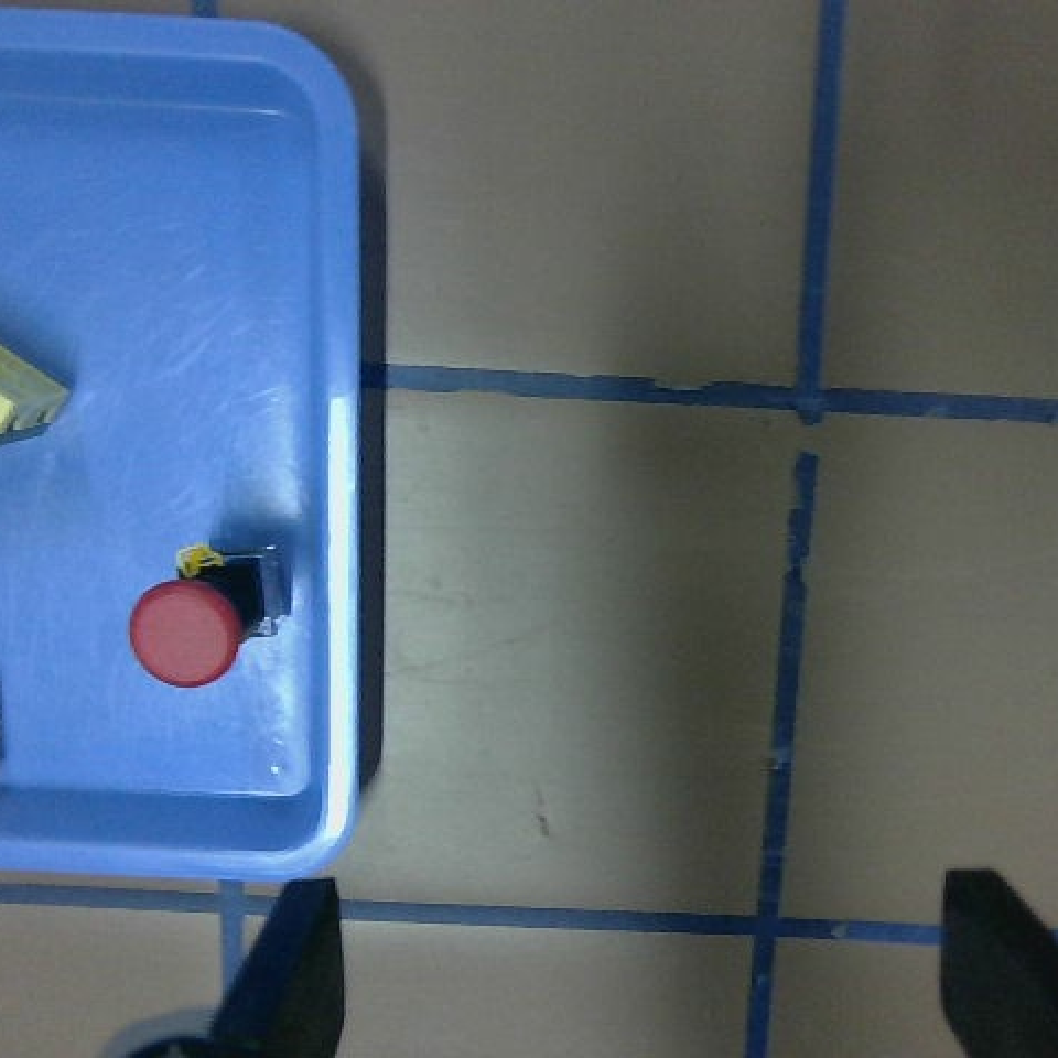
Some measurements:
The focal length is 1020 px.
**What's the grasp width for the button? Report lengths in centimeters.**
Around 3.8 cm, I'd say.

**Estimate the distance from the camera to the blue tray. Report lengths in centimeters.**
About 39.9 cm from the camera.

